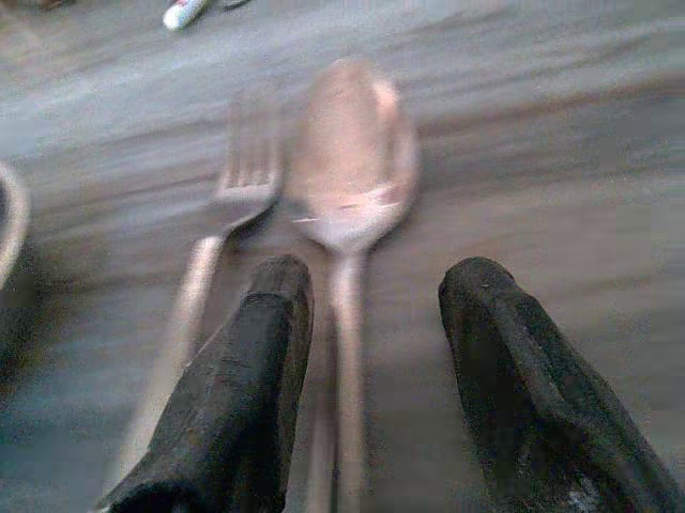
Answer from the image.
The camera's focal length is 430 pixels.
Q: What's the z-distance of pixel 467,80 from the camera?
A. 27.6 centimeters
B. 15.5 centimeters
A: B.
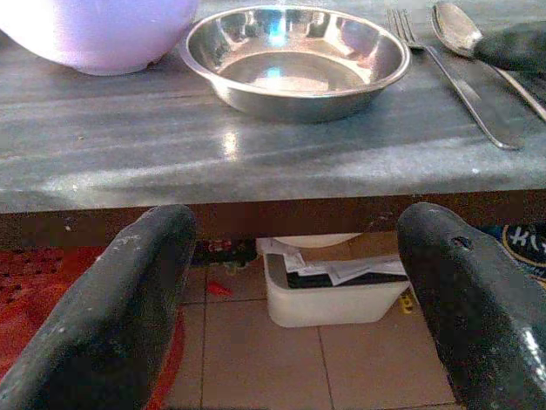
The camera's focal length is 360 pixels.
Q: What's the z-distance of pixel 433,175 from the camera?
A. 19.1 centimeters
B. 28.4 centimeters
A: A.
